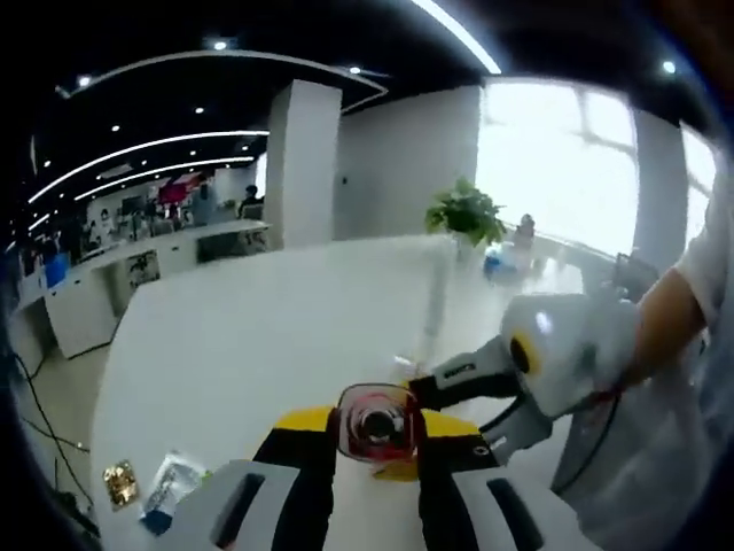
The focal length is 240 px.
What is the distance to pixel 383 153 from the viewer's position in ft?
9.185

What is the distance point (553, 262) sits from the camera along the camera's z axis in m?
1.318

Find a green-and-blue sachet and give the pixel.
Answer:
(171,487)

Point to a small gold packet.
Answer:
(118, 486)

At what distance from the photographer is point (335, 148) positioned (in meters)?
2.542

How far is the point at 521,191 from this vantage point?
6.012ft

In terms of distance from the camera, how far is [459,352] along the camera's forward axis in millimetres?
412

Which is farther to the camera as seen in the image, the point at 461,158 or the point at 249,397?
the point at 461,158

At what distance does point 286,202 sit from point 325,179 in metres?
0.572

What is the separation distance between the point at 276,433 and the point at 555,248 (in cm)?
232.1

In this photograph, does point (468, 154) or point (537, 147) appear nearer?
point (537, 147)

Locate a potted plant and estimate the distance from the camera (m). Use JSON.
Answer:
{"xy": [465, 211], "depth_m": 1.012}

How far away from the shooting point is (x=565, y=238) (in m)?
1.643

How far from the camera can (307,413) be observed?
0.102 metres

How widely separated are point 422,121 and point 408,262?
2.403m

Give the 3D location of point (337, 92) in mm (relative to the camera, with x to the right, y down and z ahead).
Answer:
(-514, -2594, 2179)

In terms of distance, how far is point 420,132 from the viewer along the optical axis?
235.4 cm

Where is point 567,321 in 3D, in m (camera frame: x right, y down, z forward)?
(0.094, 0.011, 0.095)

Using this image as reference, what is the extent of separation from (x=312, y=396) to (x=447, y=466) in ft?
0.912

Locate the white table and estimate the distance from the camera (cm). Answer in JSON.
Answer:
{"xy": [264, 333], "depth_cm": 43.2}

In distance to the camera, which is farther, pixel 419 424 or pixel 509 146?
pixel 509 146
